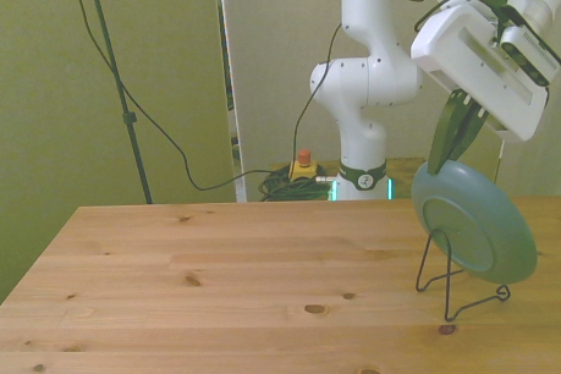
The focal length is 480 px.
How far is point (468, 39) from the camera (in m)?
0.548
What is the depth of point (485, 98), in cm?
56.9
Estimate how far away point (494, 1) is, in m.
0.532
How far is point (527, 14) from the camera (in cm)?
54.2
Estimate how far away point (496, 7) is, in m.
0.534
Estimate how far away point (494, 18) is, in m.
0.540
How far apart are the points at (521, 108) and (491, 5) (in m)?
0.131
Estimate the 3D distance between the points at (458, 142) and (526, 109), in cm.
10.4
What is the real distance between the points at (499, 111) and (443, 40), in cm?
11.7
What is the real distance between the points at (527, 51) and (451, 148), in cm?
14.2
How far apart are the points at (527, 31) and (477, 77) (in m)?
0.072
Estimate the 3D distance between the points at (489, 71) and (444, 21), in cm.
8.7
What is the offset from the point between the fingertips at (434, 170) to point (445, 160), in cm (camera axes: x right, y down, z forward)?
1.2, -1.1, -0.5
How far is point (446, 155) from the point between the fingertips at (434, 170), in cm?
2.2
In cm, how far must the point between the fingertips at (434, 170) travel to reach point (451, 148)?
3.3
